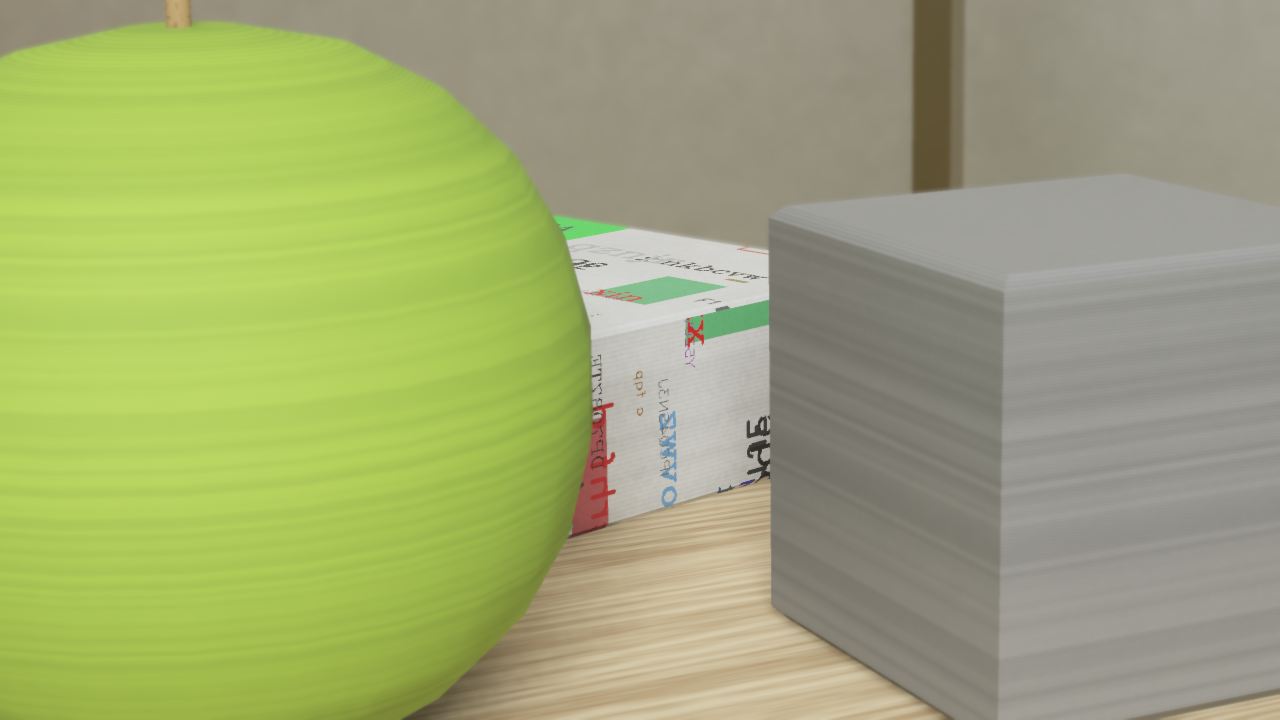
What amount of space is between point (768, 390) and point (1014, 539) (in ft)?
0.343

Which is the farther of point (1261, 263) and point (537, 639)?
point (537, 639)

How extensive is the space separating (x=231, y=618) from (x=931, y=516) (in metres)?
0.076

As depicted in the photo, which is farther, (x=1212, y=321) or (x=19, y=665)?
(x=1212, y=321)

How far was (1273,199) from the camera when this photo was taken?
3.886 metres

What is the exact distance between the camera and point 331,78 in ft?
0.762

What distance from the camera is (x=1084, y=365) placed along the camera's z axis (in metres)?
0.243

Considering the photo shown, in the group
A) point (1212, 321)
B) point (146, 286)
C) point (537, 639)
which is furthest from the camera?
point (537, 639)

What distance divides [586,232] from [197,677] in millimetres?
181

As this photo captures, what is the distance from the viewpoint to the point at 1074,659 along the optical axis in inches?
9.84

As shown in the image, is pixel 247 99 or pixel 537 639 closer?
pixel 247 99

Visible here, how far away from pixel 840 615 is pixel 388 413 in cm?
7.7

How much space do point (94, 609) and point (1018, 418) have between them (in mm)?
90

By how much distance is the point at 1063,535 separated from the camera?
246mm

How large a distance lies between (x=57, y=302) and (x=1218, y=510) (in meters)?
0.119

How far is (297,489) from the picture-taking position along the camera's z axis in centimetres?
21.5

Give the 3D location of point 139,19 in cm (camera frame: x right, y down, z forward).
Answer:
(-89.2, -60.7, 441.6)

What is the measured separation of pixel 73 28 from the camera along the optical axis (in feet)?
14.631

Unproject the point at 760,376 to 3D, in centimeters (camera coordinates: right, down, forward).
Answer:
(1.7, 0.2, 34.4)

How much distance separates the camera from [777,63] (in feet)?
13.385

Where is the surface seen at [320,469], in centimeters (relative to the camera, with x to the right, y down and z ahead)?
(-2.8, 1.0, 21.6)

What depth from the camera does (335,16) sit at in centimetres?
430.0

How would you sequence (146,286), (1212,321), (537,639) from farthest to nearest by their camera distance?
(537,639)
(1212,321)
(146,286)
